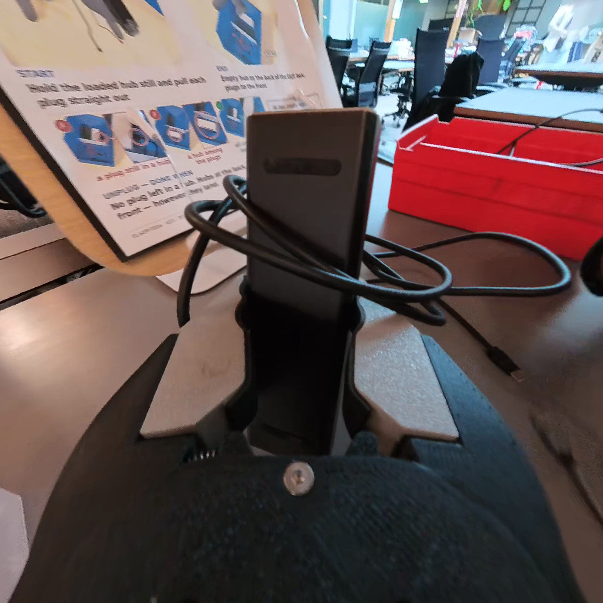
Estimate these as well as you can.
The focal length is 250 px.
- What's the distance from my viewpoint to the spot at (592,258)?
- The depth is 8 inches.
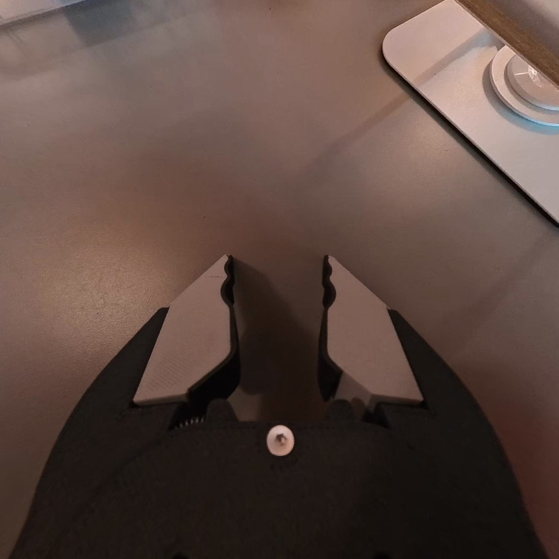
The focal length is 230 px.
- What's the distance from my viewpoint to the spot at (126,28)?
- The depth is 8 inches.
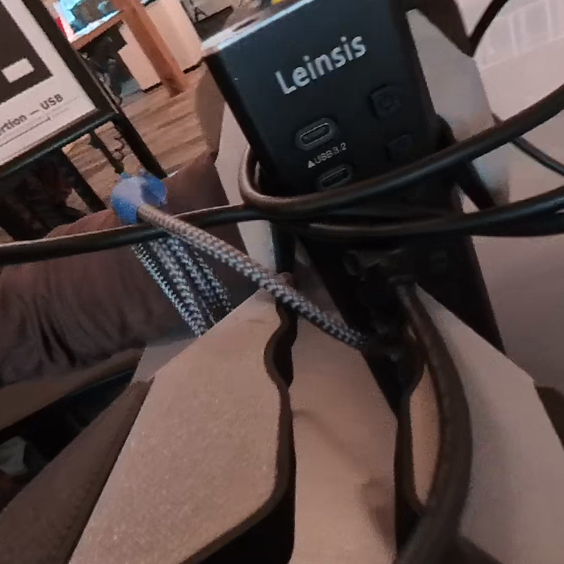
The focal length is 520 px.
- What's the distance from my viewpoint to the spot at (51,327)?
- The depth is 16 inches.
